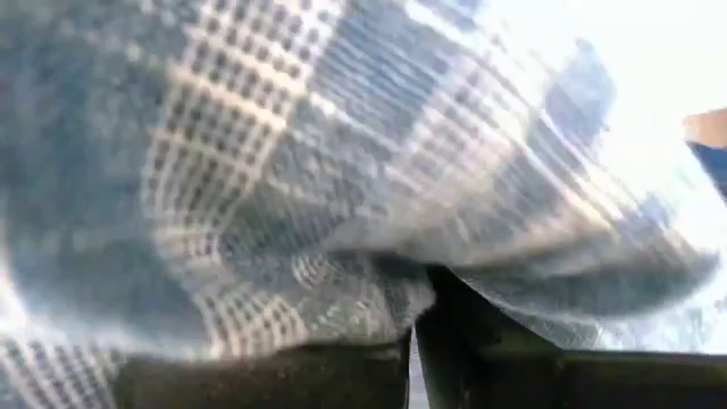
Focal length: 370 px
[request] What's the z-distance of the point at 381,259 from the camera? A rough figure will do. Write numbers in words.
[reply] Nine centimetres.
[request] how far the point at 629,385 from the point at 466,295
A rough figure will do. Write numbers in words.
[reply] Four centimetres.
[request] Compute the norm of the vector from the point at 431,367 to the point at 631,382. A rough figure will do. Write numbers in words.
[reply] Five centimetres.
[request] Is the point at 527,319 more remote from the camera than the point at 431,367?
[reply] Yep.
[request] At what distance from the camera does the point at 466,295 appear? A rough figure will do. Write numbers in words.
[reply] Eight centimetres.
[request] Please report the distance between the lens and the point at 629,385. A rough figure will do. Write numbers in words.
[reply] Three centimetres.
